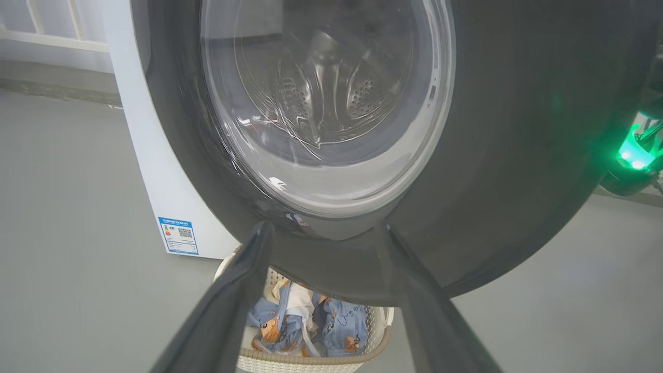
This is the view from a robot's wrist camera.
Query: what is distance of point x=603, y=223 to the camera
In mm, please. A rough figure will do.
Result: 1058 mm
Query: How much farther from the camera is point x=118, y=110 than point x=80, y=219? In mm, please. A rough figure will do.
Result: 476 mm
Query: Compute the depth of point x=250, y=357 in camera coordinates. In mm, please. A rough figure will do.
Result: 344 mm
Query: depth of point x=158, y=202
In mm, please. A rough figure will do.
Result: 476 mm
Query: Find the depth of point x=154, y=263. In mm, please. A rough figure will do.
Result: 558 mm
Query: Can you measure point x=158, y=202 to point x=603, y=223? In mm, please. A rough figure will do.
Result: 1627 mm
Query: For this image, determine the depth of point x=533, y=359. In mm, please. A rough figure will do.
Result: 534 mm
